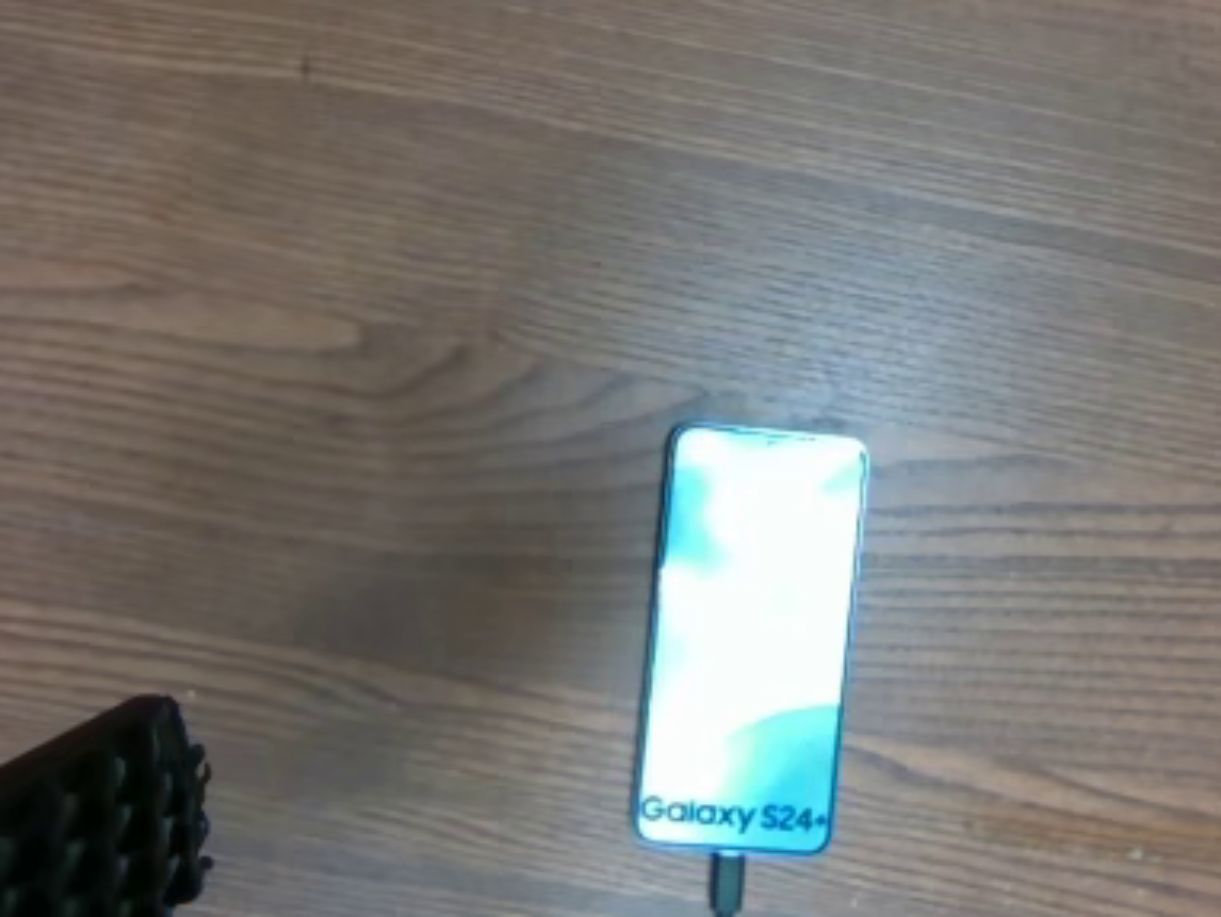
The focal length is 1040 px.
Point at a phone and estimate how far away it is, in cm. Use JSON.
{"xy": [720, 771], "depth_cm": 38.8}
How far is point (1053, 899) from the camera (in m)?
0.41
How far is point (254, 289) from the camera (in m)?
0.39
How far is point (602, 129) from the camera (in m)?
0.40
